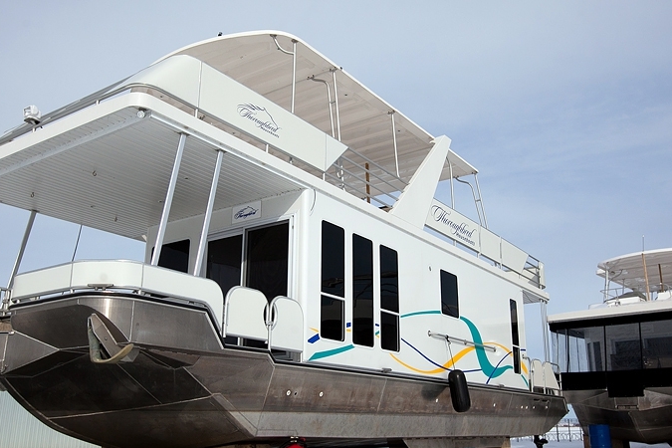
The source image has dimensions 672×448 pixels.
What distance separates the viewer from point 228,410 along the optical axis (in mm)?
6973

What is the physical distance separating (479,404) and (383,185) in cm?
508

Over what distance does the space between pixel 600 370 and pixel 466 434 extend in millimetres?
8516

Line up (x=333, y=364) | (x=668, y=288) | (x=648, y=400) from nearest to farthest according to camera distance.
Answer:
1. (x=333, y=364)
2. (x=648, y=400)
3. (x=668, y=288)

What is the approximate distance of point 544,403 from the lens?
13.9 meters

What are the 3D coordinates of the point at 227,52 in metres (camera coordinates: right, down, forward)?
(-1.57, -2.48, 9.78)

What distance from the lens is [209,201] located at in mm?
7181

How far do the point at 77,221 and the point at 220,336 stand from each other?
4.36 meters

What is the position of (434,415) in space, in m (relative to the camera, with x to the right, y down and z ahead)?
(1.50, 2.91, 10.10)

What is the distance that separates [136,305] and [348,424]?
3608mm

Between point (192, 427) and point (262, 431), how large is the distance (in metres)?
0.75

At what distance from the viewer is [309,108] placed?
465 inches

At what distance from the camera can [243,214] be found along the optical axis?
8.95 m

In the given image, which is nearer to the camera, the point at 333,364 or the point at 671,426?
the point at 333,364

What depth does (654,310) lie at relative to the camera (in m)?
17.6

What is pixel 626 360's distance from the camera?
1767 centimetres

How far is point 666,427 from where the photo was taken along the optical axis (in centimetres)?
1664

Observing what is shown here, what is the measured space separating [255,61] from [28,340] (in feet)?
17.5

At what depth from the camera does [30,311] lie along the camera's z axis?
644 cm

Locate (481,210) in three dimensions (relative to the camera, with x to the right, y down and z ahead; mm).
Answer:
(3076, -284, 14194)

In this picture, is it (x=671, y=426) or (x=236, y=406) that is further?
(x=671, y=426)

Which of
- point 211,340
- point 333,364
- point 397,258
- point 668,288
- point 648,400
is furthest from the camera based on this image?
point 668,288
